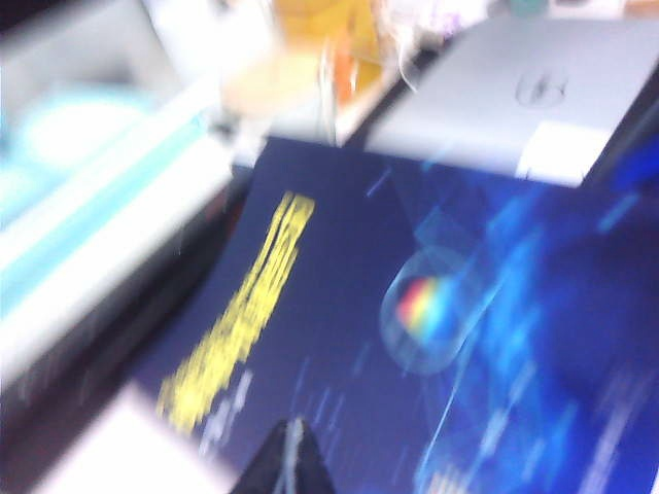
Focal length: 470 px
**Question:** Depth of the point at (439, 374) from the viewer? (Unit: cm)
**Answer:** Its depth is about 22.3 centimeters.

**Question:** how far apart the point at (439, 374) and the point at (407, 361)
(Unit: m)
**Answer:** About 0.017 meters apart.

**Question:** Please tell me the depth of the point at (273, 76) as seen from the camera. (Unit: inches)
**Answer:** Maybe 16.0 inches.

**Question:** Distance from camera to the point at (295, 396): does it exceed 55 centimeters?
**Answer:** No

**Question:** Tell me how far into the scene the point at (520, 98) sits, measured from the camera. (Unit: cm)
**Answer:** The point at (520, 98) sits about 39.4 centimeters away.

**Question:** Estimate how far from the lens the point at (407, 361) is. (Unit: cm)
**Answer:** The point at (407, 361) sits about 23.3 centimeters away.

